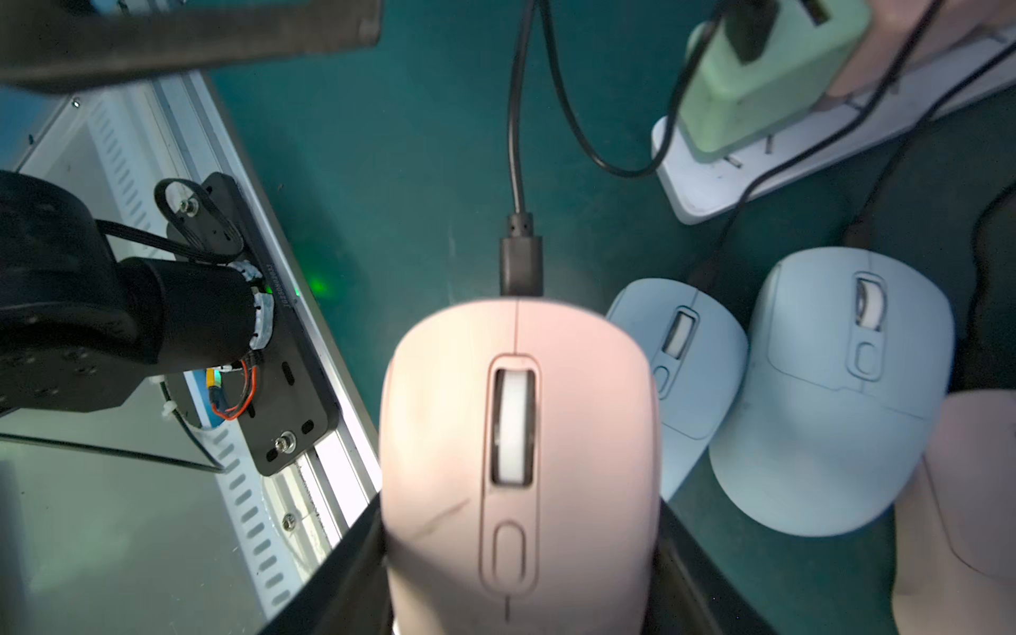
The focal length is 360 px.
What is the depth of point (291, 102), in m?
0.26
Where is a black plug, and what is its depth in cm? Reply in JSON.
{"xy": [749, 20], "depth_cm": 10.1}
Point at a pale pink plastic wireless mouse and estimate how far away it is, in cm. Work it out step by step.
Pixel: (520, 419)
Edges: (381, 466), (659, 466)
Apparent size = 659 - 381 = 278 px
Real size: about 6.0 cm
Distance = focal length * real size / apparent size = 360 * 6.0 / 278 = 7.8 cm
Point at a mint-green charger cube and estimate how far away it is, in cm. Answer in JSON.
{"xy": [742, 100], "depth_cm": 11.5}
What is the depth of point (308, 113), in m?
0.25
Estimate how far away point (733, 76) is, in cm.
11.2
